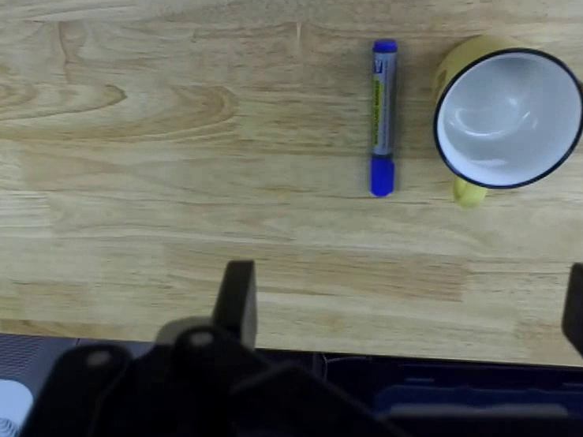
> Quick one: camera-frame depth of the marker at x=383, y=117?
Around 45.4 centimetres.
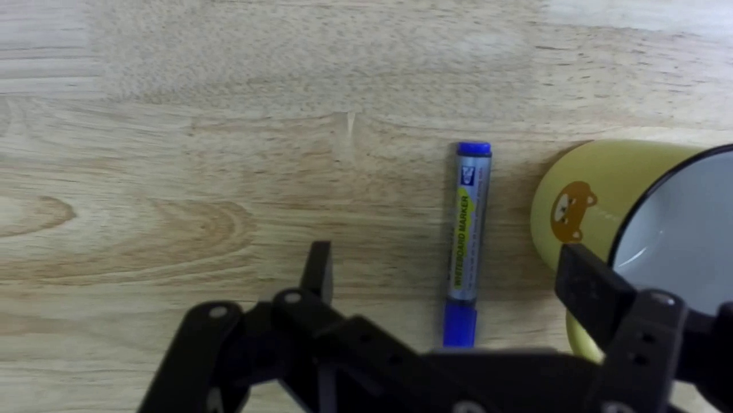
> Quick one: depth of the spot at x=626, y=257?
Around 24.8 centimetres.
